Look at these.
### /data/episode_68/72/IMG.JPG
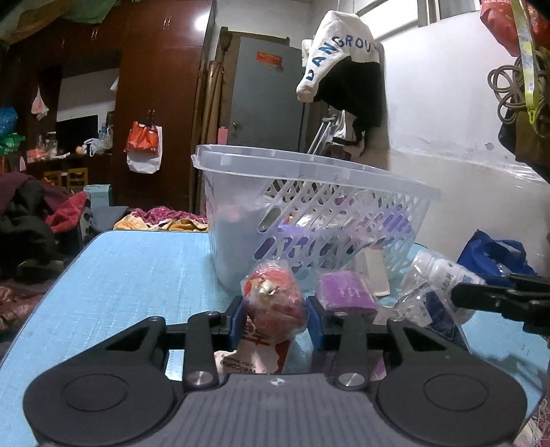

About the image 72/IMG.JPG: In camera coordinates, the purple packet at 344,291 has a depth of 6 inches.
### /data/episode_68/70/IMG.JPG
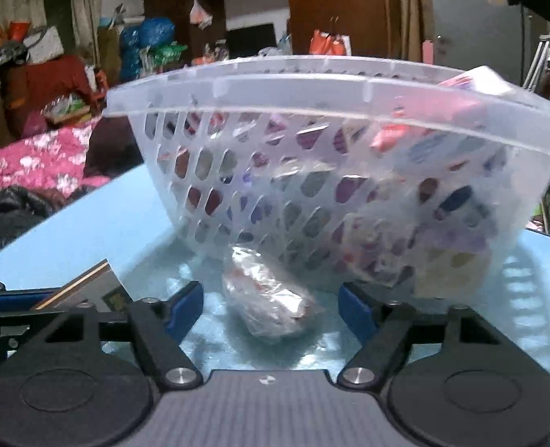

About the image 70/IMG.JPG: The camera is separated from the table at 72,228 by 10 inches.
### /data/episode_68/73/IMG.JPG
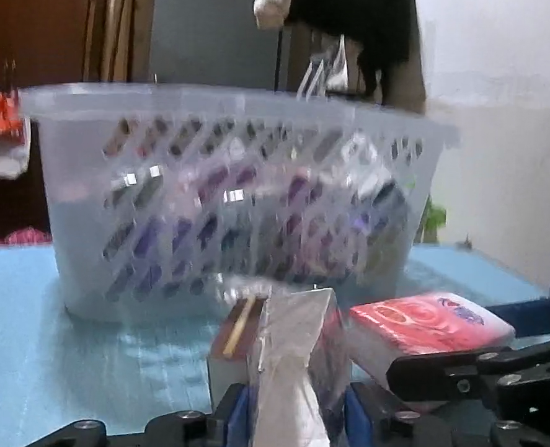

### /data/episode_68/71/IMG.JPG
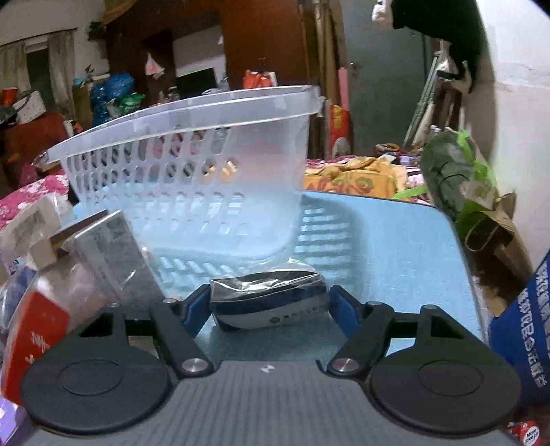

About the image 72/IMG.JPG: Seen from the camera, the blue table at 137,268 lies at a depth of 10 inches.
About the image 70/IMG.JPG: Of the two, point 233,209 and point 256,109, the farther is point 233,209.
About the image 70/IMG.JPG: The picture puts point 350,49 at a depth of 75 inches.
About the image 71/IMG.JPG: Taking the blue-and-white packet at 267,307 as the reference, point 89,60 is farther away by 88 inches.
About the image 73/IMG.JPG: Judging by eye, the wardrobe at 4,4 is 72 inches from the camera.
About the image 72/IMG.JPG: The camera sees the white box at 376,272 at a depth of 7 inches.
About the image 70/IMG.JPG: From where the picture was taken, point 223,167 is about 6 inches away.
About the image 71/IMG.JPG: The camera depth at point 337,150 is 91 inches.
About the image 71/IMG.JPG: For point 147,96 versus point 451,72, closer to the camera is point 451,72.
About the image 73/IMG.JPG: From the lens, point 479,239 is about 40 inches away.
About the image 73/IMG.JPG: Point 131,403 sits 7 inches from the camera.
